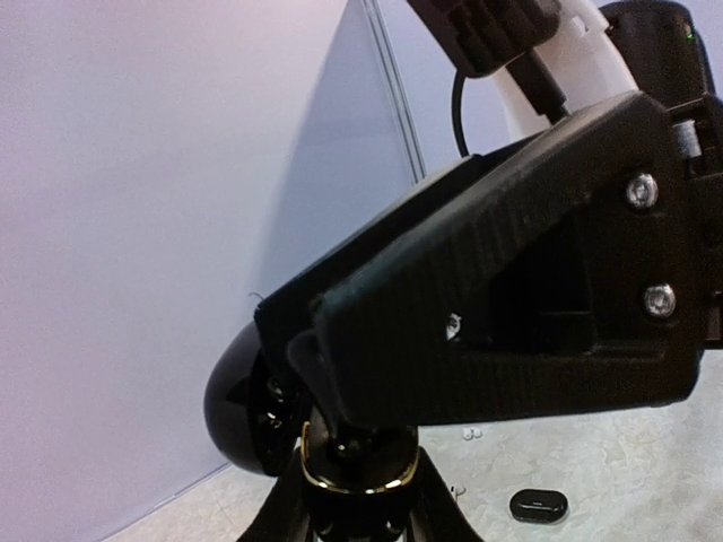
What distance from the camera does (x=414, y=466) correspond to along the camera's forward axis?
6.4cm

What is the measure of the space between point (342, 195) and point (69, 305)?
54.5 cm

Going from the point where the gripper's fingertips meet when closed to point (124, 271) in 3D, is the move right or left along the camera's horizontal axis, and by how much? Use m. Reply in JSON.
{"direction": "left", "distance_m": 0.343}

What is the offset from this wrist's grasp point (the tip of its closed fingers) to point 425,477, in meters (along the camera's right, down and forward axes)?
(0.014, -0.007, -0.018)

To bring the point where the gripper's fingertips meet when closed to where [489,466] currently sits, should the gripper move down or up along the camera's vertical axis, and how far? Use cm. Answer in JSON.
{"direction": "down", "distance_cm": 20.9}

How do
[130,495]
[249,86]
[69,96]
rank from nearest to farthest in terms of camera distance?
[69,96] → [130,495] → [249,86]

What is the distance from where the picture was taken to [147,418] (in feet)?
1.664

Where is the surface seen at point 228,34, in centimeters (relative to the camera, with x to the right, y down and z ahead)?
(-23.7, -42.4, 59.1)

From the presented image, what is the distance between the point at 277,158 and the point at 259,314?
654 mm

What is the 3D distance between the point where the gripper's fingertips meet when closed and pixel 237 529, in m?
0.481

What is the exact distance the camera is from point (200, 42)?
557 mm

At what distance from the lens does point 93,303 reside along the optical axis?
0.463 metres

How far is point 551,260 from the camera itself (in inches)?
2.82

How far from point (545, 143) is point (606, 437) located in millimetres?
519

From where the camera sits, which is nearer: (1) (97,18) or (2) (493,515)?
(2) (493,515)

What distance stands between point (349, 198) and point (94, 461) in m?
0.680

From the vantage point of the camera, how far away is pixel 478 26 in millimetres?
87

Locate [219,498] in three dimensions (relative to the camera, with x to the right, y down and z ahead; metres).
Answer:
(-0.212, 0.356, 0.490)

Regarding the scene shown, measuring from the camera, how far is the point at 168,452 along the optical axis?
52.4 centimetres

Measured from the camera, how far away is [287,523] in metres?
0.059

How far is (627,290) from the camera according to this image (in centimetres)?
6.2

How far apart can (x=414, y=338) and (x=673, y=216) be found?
5.8 centimetres

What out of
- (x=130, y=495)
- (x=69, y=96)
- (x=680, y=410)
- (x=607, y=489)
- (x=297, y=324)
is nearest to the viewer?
(x=297, y=324)

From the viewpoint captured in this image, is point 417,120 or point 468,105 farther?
point 417,120

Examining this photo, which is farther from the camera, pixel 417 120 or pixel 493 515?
pixel 417 120

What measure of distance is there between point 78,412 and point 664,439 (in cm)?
80.8

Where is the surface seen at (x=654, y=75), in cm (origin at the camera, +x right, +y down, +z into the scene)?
(11.8, -7.6, 10.8)
